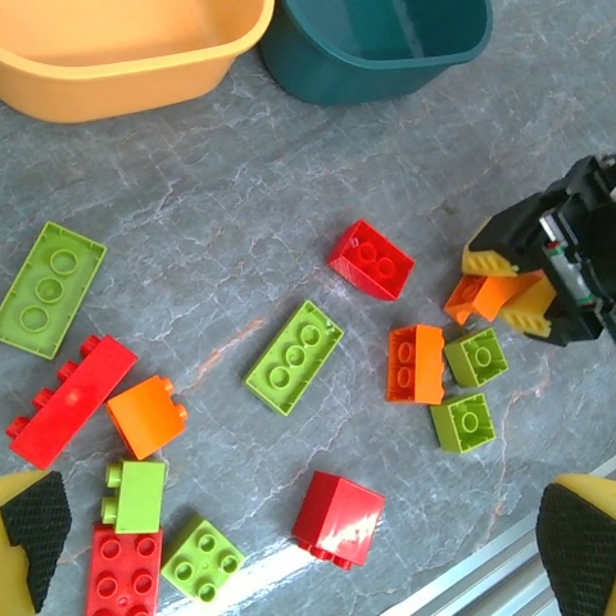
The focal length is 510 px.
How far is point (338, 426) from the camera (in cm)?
31.2
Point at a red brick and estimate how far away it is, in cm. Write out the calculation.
Location: (338, 517)
Endpoints: (323, 559), (352, 482)
Size in pixels = √((352 − 323)² + (559 − 482)²) = 82 px
True size ≈ 4.3 cm
Depth = focal length × true size / size in pixels = 510 × 4.3 / 82 = 26.7 cm
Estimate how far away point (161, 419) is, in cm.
24.6
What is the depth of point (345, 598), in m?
0.294
